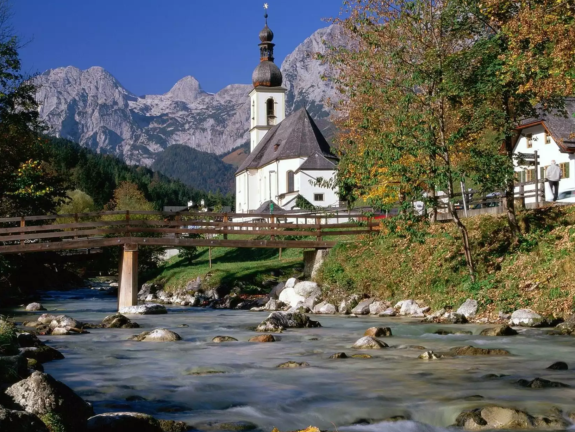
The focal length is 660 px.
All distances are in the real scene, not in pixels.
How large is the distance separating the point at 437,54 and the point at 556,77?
4.88 meters

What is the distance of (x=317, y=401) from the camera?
980 cm

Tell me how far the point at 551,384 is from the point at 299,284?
1904 centimetres

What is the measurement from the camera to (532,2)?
16935mm

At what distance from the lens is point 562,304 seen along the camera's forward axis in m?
18.5

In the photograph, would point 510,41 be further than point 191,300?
No

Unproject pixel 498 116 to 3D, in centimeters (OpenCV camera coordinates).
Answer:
(688, -324, 2172)

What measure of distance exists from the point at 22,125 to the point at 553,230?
27.5 m

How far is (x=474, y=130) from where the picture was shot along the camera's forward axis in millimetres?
21631

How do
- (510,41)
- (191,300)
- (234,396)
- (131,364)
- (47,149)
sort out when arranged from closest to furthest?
(234,396), (131,364), (510,41), (191,300), (47,149)

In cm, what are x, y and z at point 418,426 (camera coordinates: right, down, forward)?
(168, 268, 851)

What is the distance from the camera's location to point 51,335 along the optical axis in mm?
17870

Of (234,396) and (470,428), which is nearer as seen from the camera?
(470,428)

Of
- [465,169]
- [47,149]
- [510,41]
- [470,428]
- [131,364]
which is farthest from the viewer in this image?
[47,149]

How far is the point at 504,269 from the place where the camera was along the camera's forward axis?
2169cm

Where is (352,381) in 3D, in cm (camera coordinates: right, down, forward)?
(109, 277, 1116)

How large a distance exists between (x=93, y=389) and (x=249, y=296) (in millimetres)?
23032

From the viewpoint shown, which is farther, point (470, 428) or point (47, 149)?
point (47, 149)

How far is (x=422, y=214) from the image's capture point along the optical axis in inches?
893

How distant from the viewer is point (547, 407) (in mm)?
8953

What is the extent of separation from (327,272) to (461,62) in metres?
11.5

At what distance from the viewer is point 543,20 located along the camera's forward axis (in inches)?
625

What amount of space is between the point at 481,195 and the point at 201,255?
3118cm
